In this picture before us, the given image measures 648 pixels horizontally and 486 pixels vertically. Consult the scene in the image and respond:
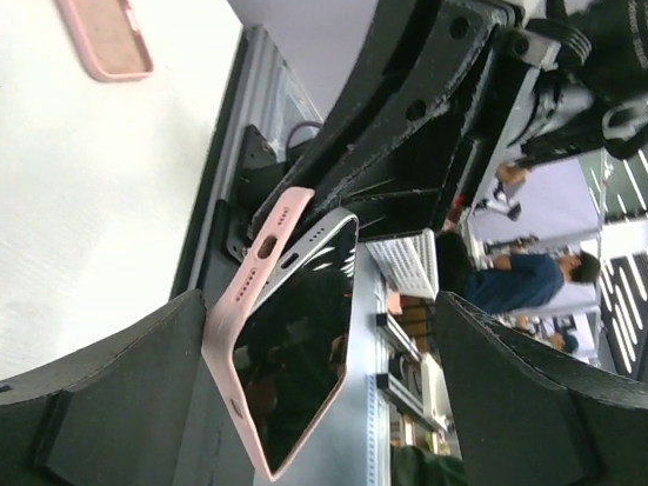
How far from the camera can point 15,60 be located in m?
0.320

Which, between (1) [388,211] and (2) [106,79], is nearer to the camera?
(1) [388,211]

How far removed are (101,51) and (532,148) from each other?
0.353 m

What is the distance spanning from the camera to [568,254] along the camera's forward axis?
2886 millimetres

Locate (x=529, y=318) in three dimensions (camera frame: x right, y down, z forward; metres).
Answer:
(1.872, 0.685, 4.167)

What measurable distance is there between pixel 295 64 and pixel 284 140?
0.531ft

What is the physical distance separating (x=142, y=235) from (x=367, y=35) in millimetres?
283

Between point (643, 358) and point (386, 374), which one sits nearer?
point (386, 374)

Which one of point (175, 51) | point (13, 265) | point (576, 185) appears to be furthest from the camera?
point (576, 185)

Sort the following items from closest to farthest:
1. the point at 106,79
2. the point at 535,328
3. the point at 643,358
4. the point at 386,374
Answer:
the point at 106,79
the point at 386,374
the point at 535,328
the point at 643,358

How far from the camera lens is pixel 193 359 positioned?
0.447ft

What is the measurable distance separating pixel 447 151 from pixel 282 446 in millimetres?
143

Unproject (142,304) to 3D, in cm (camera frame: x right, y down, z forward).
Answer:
(-15.1, 5.1, 38.5)

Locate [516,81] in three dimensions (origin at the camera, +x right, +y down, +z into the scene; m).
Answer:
(0.077, -0.064, 0.183)

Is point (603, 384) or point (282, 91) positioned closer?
point (603, 384)

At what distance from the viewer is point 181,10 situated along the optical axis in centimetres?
52.0

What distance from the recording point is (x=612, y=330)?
530.2 centimetres

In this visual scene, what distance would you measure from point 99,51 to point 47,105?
8.3cm

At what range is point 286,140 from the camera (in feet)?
2.319

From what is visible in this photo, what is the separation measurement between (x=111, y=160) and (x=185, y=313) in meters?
0.304

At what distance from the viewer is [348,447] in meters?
0.700

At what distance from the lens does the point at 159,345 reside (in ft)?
0.352

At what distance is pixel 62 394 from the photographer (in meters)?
0.070
